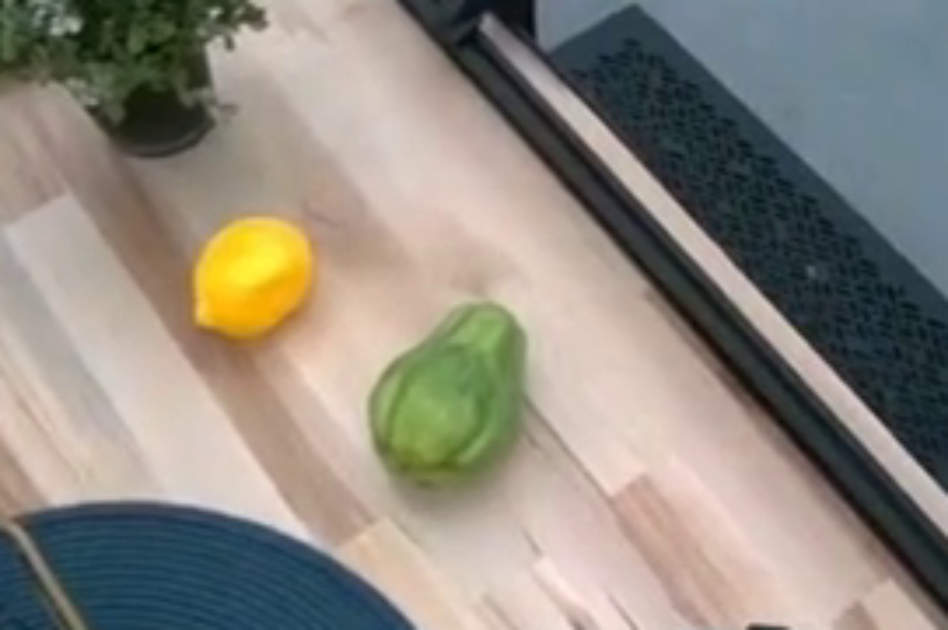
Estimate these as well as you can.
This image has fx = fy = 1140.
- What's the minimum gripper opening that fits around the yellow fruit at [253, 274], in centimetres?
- 6.2 cm
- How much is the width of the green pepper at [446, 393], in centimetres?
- 6.6 cm
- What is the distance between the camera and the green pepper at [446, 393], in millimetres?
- 535 mm
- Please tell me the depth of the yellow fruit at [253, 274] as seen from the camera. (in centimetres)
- 57.4 cm
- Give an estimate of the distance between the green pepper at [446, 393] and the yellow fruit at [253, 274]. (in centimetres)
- 12.8 cm
